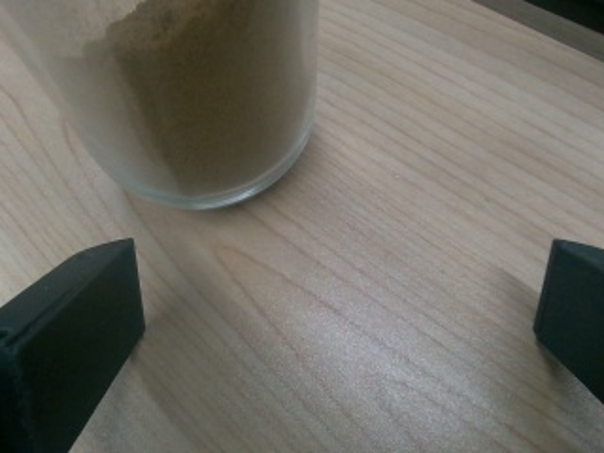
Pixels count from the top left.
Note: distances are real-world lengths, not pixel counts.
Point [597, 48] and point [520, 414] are 13.0 centimetres apart.
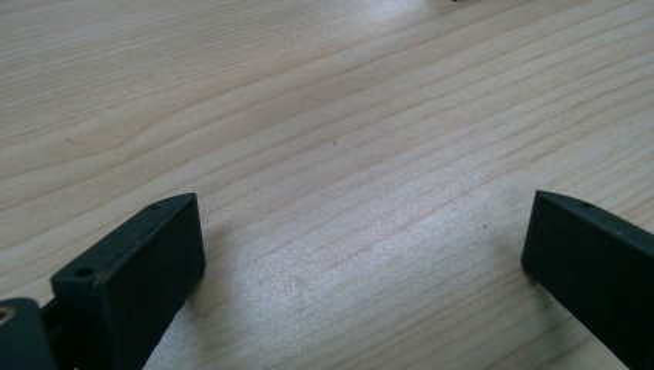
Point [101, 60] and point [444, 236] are 19.5 centimetres apart.
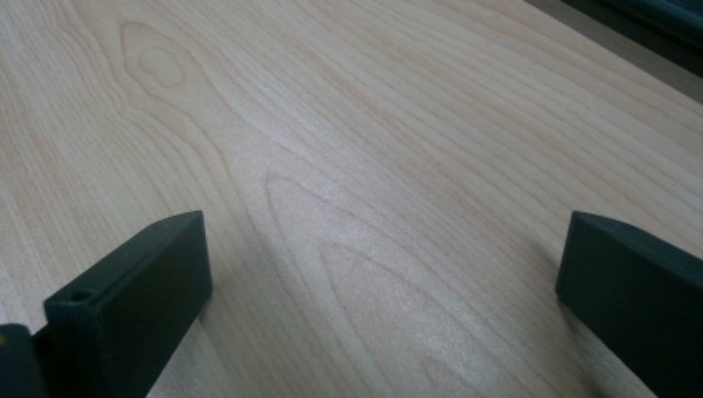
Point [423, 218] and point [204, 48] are 11.7 centimetres apart.
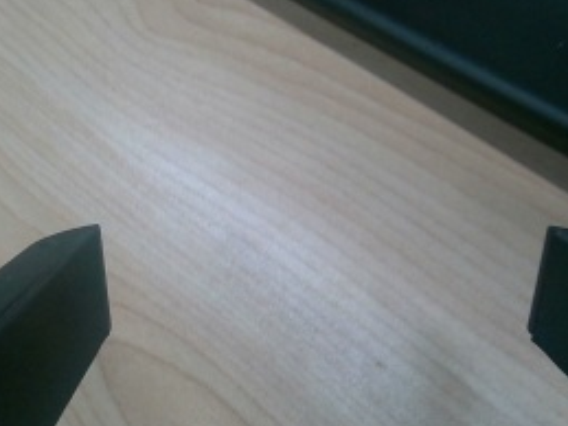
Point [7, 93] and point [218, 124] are 8.6 centimetres apart.
